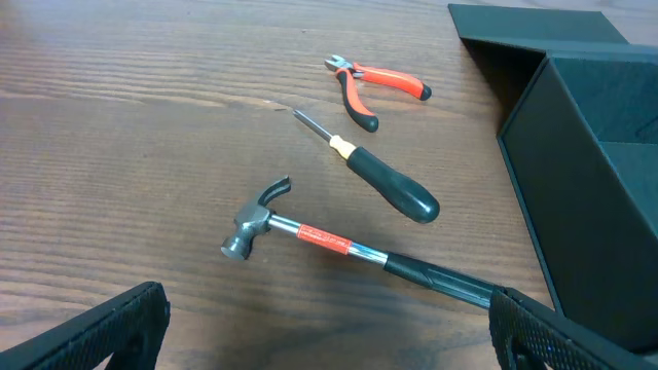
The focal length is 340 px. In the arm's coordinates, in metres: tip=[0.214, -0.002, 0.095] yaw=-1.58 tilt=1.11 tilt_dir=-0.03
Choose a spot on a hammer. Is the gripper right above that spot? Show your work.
Hammer: at (257, 220)
Where the gripper would land: (323, 366)
Gap right in the picture: about -0.045 m
Gap up in the picture: about 0.083 m
Picture right, in the arm's axes = (cos(yaw), sin(yaw)) = (cos(-1.58), sin(-1.58)) = (-0.009, -1.000)
Picture up, in the arm's axes = (-sin(yaw), cos(yaw)) = (1.000, -0.009)
Move = gap right * picture right + gap up * picture up = -0.045 * (-0.009, -1.000) + 0.083 * (1.000, -0.009) = (0.083, 0.044) m
Goal = tip + move = (0.214, -0.002) + (0.083, 0.044) = (0.297, 0.042) m
Length of the move = sqrt(0.083^2 + 0.044^2) = 0.094 m
Lined up (within 0.02 m)? 0.094 >= 0.02, so no
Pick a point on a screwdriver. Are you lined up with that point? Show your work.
Screwdriver: at (401, 190)
Where the gripper would land: (323, 366)
Gap right in the picture: about 0.051 m
Gap up in the picture: about 0.107 m
Picture right, in the arm's axes = (cos(yaw), sin(yaw)) = (cos(-1.58), sin(-1.58)) = (-0.009, -1.000)
Picture up, in the arm's axes = (-sin(yaw), cos(yaw)) = (1.000, -0.009)
Move = gap right * picture right + gap up * picture up = 0.051 * (-0.009, -1.000) + 0.107 * (1.000, -0.009) = (0.107, -0.052) m
Goal = tip + move = (0.214, -0.002) + (0.107, -0.052) = (0.321, -0.054) m
Length of the move = sqrt(0.107^2 + (-0.052)^2) = 0.119 m
Lined up (within 0.02 m)? 0.119 >= 0.02, so no
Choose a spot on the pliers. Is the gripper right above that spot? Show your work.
Pliers: at (351, 71)
Where the gripper would land: (323, 366)
Gap right in the picture: about 0.021 m
Gap up in the picture: about 0.252 m
Picture right, in the arm's axes = (cos(yaw), sin(yaw)) = (cos(-1.58), sin(-1.58)) = (-0.009, -1.000)
Picture up, in the arm's axes = (-sin(yaw), cos(yaw)) = (1.000, -0.009)
Move = gap right * picture right + gap up * picture up = 0.021 * (-0.009, -1.000) + 0.252 * (1.000, -0.009) = (0.252, -0.023) m
Goal = tip + move = (0.214, -0.002) + (0.252, -0.023) = (0.466, -0.025) m
Length of the move = sqrt(0.252^2 + (-0.023)^2) = 0.253 m
Lined up (within 0.02 m)? 0.253 >= 0.02, so no
